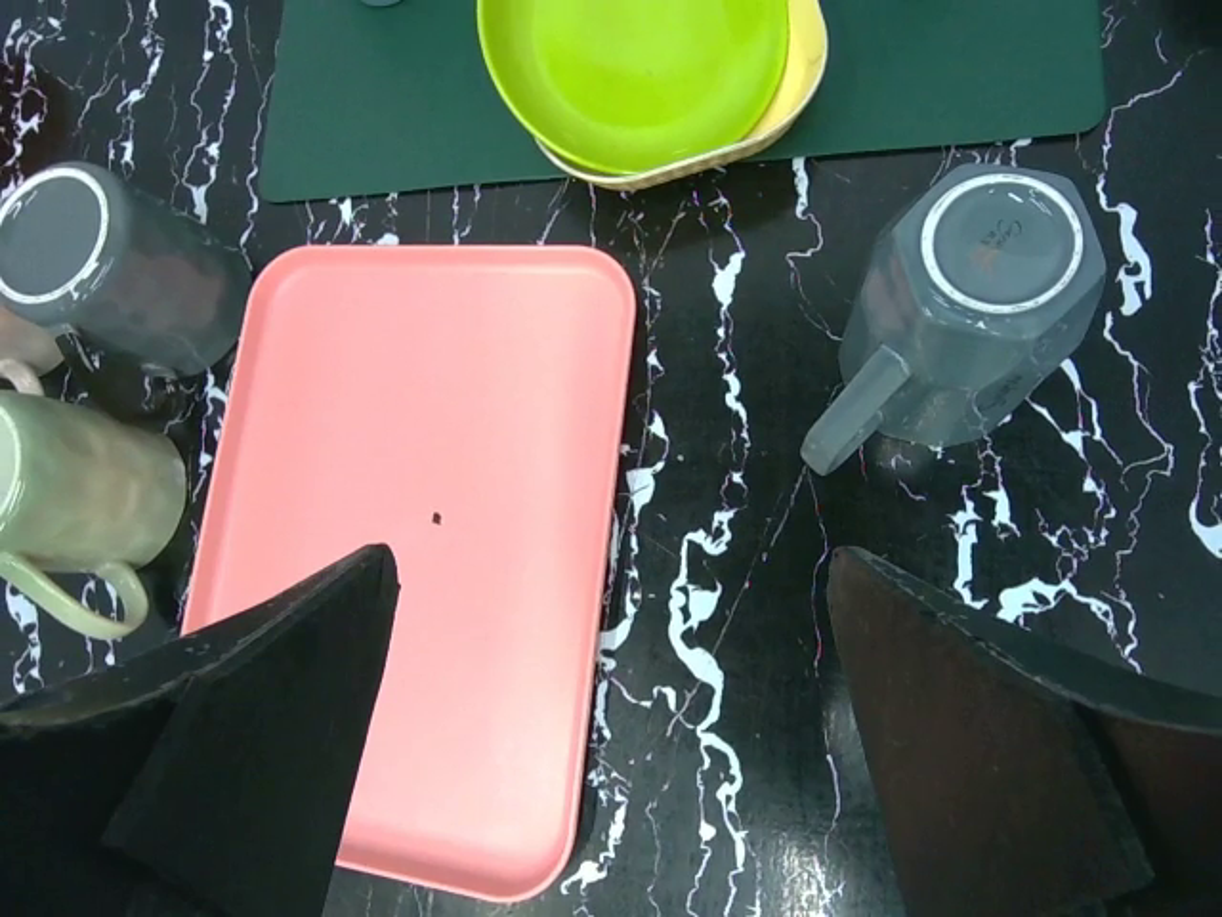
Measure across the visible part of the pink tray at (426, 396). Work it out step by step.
Physical span ≈ 31.0 cm
Edge pixels: (364, 870), (433, 247)
Span in pixels = √((433 - 364)² + (870 - 247)²) = 627 px
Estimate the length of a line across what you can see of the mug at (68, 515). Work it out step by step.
Physical span ≈ 9.6 cm
Edge pixels: (38, 604), (104, 415)
Span in pixels = √((104 - 38)² + (604 - 415)²) = 200 px
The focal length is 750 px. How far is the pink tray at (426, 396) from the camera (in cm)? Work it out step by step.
Depth = focal length × physical span / span in pixels = 750 × 31.0 / 627 = 37.1 cm
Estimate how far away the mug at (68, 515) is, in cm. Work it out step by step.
Depth = focal length × physical span / span in pixels = 750 × 9.6 / 200 = 36.0 cm
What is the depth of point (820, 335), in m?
0.350
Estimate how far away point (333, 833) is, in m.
0.116
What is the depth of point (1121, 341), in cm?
32.1
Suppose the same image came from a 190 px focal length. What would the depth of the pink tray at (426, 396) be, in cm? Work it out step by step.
Depth = focal length × physical span / span in pixels = 190 × 31.0 / 627 = 9.4 cm
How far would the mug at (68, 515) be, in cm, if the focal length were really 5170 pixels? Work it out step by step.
Depth = focal length × physical span / span in pixels = 5170 × 9.6 / 200 = 248.2 cm
